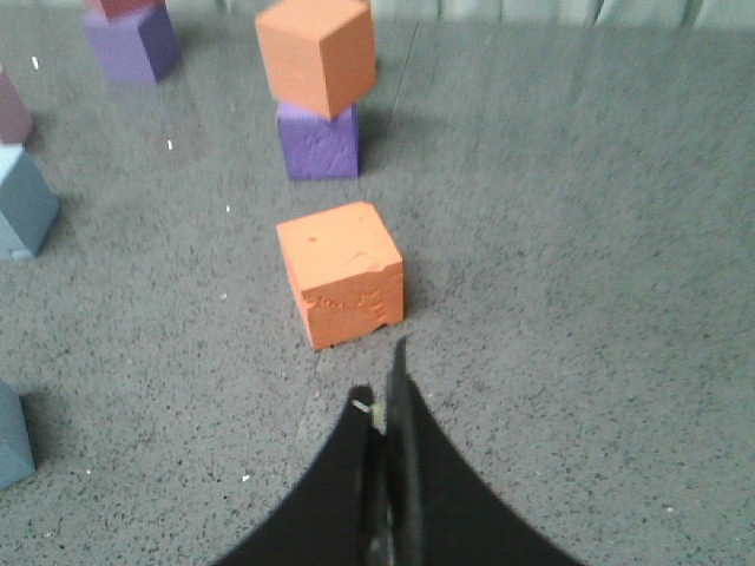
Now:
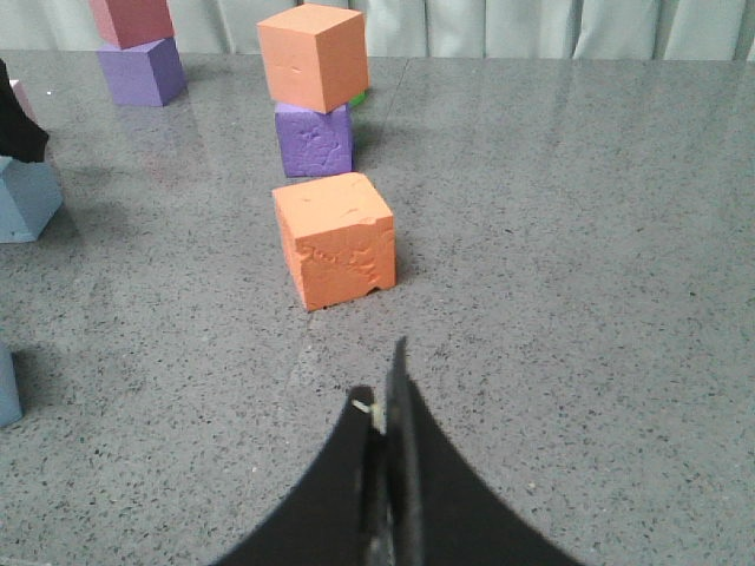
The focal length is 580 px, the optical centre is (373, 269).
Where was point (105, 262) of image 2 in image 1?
[107, 286]
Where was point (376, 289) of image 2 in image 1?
[384, 325]
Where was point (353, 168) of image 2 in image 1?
[359, 172]
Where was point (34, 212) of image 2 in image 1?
[29, 226]
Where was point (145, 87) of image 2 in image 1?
[137, 65]
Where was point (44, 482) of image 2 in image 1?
[61, 546]
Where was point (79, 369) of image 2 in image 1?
[88, 416]
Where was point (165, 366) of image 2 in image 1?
[174, 413]
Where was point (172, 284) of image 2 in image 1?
[177, 315]
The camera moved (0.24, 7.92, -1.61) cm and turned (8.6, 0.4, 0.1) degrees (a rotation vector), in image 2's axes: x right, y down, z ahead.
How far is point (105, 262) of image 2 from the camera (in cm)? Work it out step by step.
Same point in image 1: (107, 286)
Lens distortion: small
Corrected for the turn = (107, 286) rotated by (-8.6, -0.4, -0.1) degrees = (98, 375)
Shift in y = 375 − 262 = 113 px
Pixels from centre = 375 − 269 = 106 px
Depth = (focal length × move down − pixels from centre × move ahead) ÷ shift = (580 × 7.92 − 106 × (-1.61)) ÷ 113 = (4593.6 − (-170.66)) ÷ 113 = 4764.26 ÷ 113 = 42.2 cm
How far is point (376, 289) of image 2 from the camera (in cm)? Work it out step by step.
Same point in image 1: (384, 325)
Lens distortion: small
Corrected for the turn = (384, 325) rotated by (-8.6, -0.4, -0.1) degrees = (380, 415)
Shift in y = 415 − 289 = 126 px
Pixels from centre = 415 − 269 = 146 px
Depth = (focal length × move down − pixels from centre × move ahead) ÷ shift = (580 × 7.92 − 146 × (-1.61)) ÷ 126 = (4593.6 − (-235.06)) ÷ 126 = 4828.66 ÷ 126 = 38.3 cm
